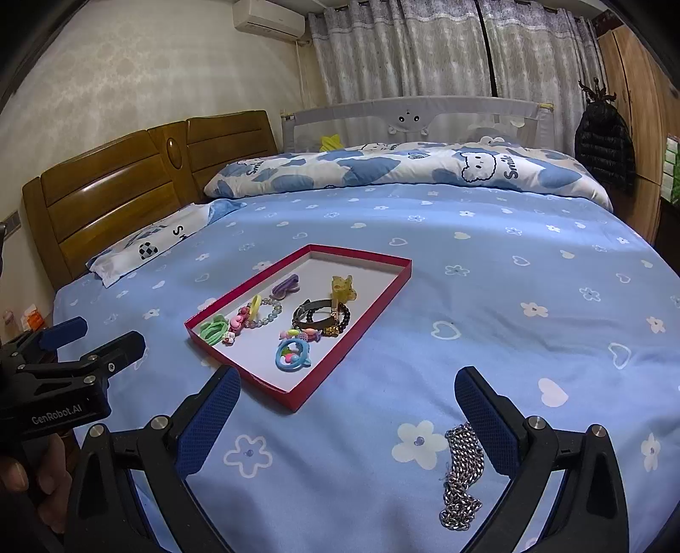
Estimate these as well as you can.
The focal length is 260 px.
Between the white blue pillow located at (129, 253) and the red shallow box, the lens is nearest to the red shallow box.
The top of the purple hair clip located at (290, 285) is 0.7 inches above the bed.
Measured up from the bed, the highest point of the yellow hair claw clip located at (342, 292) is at 0.8 inches.
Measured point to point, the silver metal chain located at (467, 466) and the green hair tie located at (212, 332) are 13.2 inches apart.
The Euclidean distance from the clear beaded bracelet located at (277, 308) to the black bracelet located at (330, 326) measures 3.9 inches.
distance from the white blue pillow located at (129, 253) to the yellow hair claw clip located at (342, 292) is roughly 32.4 inches
